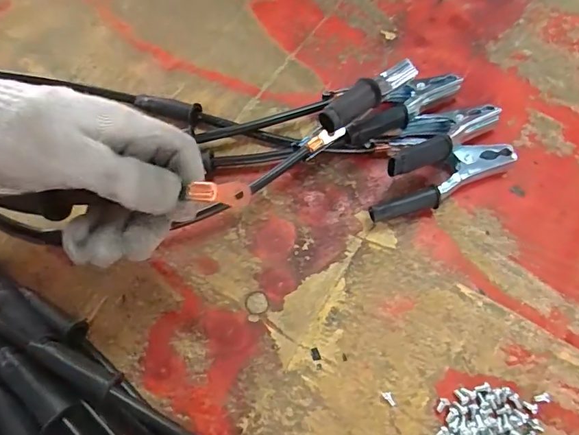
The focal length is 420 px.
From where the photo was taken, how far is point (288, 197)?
15.23 inches

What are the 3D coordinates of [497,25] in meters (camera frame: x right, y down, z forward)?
(0.239, -0.221, 0.477)

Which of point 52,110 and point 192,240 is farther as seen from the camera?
point 192,240

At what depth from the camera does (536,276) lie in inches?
14.00

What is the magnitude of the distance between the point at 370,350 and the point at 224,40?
1.135ft

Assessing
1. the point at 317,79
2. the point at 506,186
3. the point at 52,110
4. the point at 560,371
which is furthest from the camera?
the point at 317,79

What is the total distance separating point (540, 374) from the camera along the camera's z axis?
0.323m

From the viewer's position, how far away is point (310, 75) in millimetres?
445

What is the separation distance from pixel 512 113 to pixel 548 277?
0.174 meters

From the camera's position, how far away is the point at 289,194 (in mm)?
390

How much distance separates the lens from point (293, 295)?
0.351 m

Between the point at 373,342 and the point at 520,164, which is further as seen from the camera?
the point at 520,164

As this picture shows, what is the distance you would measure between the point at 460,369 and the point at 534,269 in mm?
113

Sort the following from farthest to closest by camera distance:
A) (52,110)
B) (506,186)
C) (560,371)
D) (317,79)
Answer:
(317,79) → (506,186) → (560,371) → (52,110)

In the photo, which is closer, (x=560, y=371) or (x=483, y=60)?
(x=560, y=371)

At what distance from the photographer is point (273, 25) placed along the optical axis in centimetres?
46.9

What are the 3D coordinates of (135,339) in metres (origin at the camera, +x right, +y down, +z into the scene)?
(-0.119, 0.094, 0.337)

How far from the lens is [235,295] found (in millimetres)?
350

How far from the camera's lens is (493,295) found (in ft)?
1.146

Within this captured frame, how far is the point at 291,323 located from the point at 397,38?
332 mm

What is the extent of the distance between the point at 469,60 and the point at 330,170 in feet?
0.703

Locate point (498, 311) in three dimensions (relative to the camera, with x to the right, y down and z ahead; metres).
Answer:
(0.174, 0.078, 0.344)

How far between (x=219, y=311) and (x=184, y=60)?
264 millimetres
